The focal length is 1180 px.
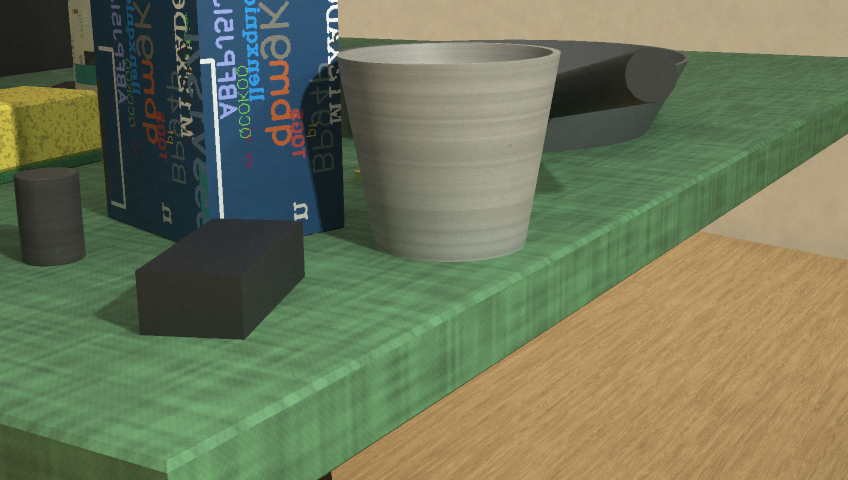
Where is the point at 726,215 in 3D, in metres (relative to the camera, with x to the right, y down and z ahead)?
(1.071, -0.087, 4.164)

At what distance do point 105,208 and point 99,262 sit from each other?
96 millimetres

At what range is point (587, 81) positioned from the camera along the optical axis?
1.699 ft

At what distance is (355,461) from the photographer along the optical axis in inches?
95.89

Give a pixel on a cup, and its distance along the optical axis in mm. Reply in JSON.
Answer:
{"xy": [449, 143], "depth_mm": 427}

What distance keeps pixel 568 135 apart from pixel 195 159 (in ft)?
0.88

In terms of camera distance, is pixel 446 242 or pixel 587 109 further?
pixel 587 109

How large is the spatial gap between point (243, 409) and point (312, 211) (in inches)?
7.32

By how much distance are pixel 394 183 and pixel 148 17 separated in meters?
0.12

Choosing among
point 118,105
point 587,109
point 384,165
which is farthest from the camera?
point 587,109

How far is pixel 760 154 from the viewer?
68.3 cm

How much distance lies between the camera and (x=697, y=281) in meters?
3.65

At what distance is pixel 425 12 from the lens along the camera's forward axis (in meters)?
5.07

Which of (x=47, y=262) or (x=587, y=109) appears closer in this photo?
(x=47, y=262)

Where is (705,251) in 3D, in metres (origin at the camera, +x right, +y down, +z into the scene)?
(0.955, 0.039, 3.989)

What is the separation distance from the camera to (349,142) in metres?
0.71

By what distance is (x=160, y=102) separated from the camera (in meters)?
0.47

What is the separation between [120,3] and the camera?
0.48 metres
